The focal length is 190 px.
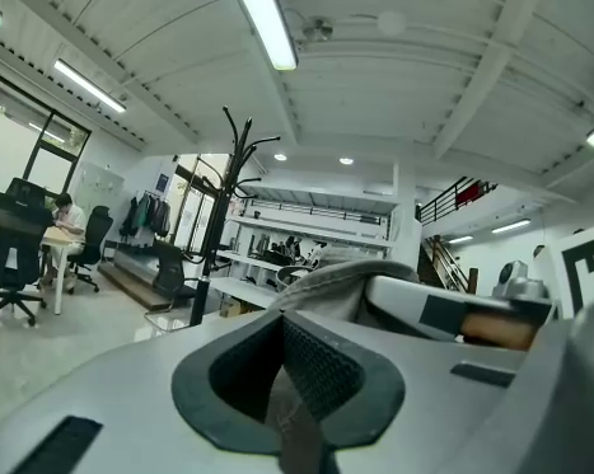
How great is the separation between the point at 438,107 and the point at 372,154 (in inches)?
37.26

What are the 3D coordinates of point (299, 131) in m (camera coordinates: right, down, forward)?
(0.058, -1.440, 2.397)

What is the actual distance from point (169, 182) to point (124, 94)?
2.412 meters

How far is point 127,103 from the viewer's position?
6.112 feet

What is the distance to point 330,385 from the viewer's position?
7.6 centimetres

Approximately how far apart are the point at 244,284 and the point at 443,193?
606.7 cm

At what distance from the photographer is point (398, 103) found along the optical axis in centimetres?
159.1

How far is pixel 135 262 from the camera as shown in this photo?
3039 millimetres

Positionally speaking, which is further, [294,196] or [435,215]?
[435,215]

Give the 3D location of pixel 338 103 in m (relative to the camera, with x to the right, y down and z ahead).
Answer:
(0.483, -1.422, 1.779)

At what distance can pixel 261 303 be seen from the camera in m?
1.915

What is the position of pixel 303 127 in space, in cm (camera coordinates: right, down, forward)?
(10.8, -144.0, 230.1)

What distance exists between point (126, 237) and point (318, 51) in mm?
4727

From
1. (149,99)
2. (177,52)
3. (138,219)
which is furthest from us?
(138,219)

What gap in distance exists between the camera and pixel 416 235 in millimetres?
3336

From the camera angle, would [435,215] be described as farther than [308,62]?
Yes

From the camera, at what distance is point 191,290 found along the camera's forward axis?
1.961 metres

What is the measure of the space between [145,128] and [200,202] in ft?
8.362

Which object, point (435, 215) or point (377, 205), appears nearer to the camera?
point (377, 205)

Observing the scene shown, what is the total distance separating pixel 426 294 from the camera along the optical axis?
0.113m

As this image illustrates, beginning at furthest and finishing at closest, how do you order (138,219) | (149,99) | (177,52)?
(138,219), (149,99), (177,52)

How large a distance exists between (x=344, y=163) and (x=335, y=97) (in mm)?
1286

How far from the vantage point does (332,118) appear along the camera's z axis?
204.8 cm
